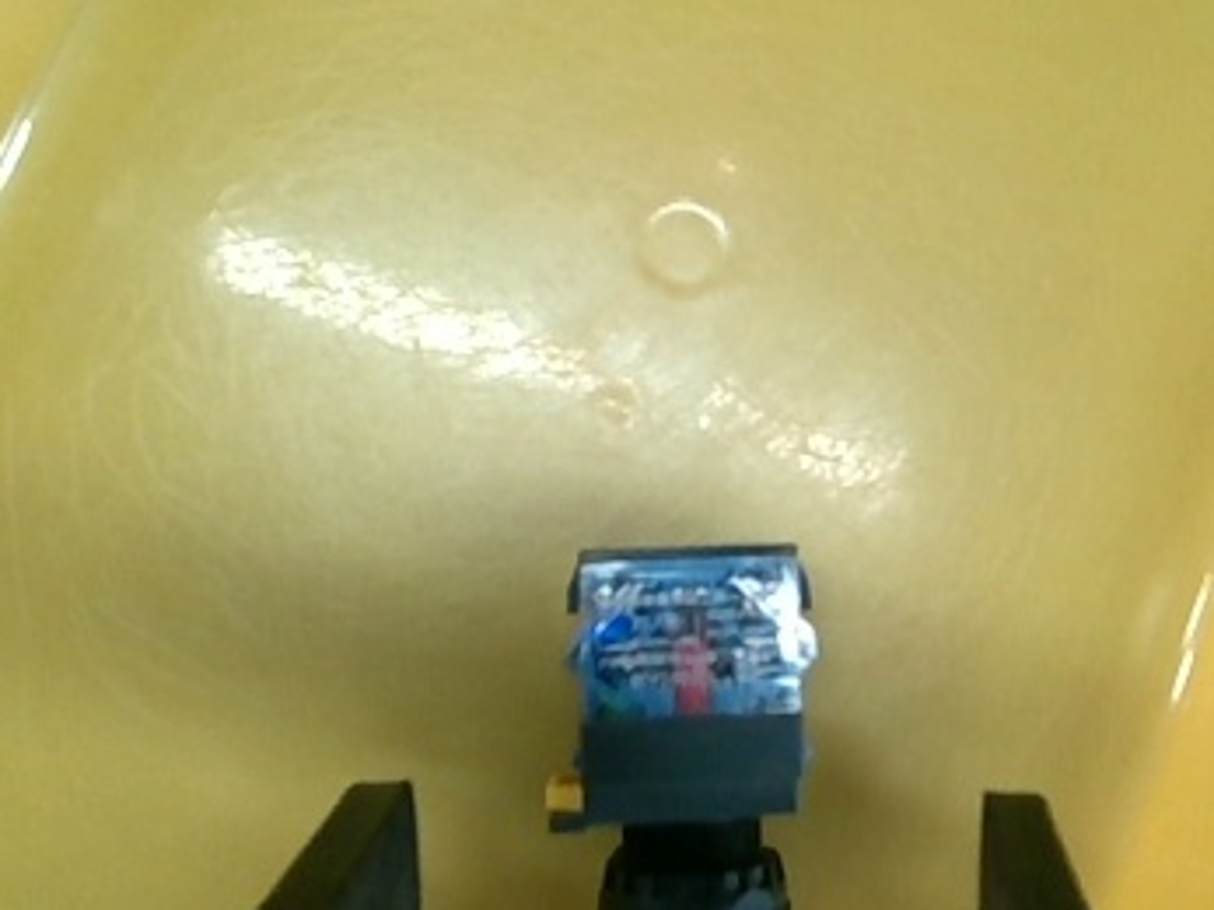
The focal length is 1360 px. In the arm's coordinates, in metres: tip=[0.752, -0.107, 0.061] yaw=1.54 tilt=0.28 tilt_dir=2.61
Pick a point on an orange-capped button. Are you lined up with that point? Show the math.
Orange-capped button: at (683, 820)
Spot straight below the gripper: (688, 801)
Gap right in the picture ≈ -0.001 m
Gap up in the picture ≈ -0.003 m
Picture right, in the arm's axes = (cos(yaw), sin(yaw)) = (cos(1.54), sin(1.54)) = (0.031, 1.000)
Picture up, in the arm's axes = (-sin(yaw), cos(yaw)) = (-1.000, 0.031)
Move = gap right × picture right + gap up × picture up = -0.001 × (0.031, 1.000) + (-0.003) × (-1.000, 0.031) = (0.003, -0.001) m
Goal = tip + move = (0.752, -0.107) + (0.003, -0.001) = (0.755, -0.108) m
Length of the move = √(0.003² + (-0.001)²) = 0.003 m
Lined up (within 0.02 m)? 0.003 < 0.02, so yes
